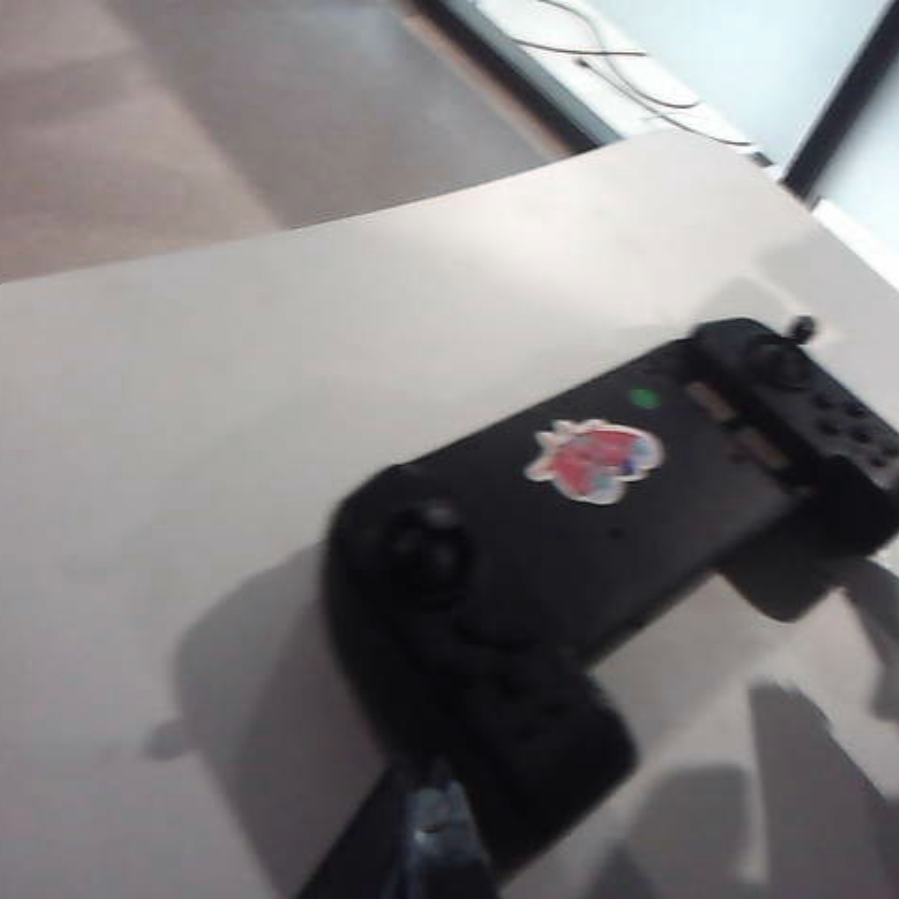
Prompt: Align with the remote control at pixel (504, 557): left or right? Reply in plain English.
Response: Hmm, right.

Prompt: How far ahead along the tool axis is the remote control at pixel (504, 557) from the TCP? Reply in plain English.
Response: Roughly 13.5 centimeters.

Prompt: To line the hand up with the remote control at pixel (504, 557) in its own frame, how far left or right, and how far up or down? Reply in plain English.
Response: Move the gripper 1.0 centimeters right and 6.6 centimeters down.

